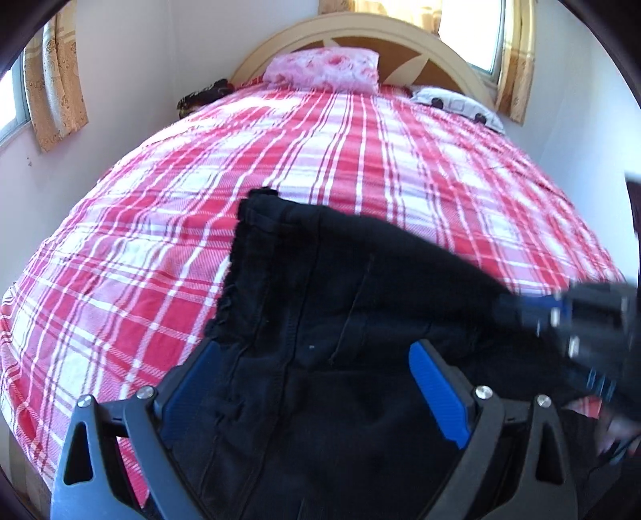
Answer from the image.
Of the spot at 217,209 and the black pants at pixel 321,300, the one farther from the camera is the spot at 217,209.
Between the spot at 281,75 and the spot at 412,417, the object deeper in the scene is the spot at 281,75.
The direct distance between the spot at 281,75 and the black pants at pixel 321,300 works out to 1156 millimetres.
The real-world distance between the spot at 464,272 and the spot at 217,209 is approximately 275 millimetres.
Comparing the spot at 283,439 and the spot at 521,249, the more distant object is the spot at 521,249.
